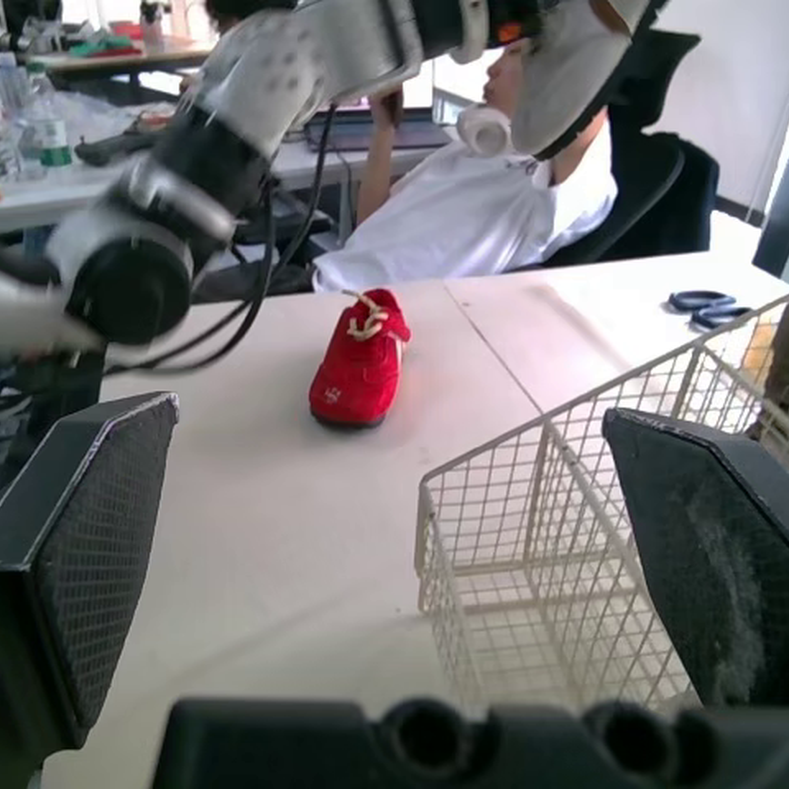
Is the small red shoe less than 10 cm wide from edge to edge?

Yes.

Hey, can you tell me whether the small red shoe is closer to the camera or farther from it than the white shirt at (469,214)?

closer

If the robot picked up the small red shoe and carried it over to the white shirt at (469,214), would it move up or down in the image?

up

